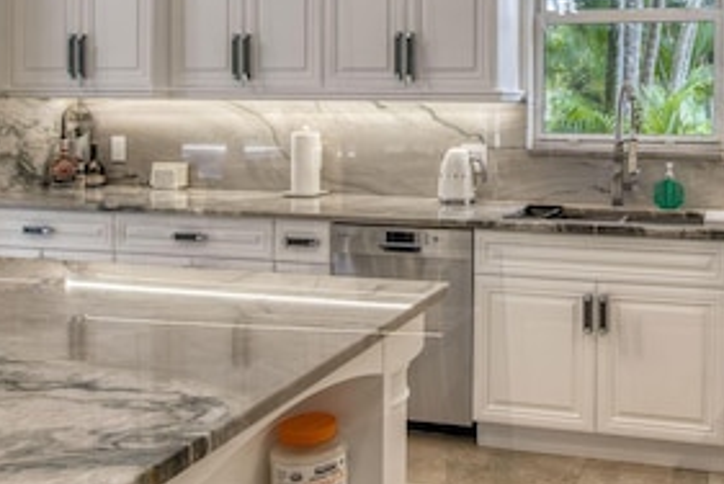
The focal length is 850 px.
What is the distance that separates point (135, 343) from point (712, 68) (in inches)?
110

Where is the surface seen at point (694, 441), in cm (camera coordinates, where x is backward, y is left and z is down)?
(-304, -121, 73)

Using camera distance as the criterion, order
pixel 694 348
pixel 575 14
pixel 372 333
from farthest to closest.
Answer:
pixel 575 14, pixel 694 348, pixel 372 333

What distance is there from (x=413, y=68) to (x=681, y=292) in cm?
145

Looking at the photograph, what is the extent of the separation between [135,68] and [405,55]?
4.31 ft

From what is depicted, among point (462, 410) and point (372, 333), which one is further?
point (462, 410)

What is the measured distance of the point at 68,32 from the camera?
14.0ft

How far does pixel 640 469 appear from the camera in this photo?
3146mm

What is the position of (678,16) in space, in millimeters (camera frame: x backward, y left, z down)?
(-3442, -1362, -969)

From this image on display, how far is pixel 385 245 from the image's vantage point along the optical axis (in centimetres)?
340

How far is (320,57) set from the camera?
12.5 ft

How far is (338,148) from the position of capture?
4.17m

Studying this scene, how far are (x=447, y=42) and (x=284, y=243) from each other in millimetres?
1061

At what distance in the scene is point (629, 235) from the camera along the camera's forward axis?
9.85 feet

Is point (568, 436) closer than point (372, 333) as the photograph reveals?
No

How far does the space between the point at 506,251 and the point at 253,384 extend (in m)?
2.07

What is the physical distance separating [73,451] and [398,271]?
2380 millimetres

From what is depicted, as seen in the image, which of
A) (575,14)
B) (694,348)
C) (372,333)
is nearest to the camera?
(372,333)

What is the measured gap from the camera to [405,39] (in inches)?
141

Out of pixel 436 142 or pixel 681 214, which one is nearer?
pixel 681 214

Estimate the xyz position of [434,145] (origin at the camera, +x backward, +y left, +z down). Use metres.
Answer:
(-3.94, -0.34, -0.45)

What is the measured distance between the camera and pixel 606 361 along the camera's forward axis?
3.12 metres

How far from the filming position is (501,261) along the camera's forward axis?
3235 mm
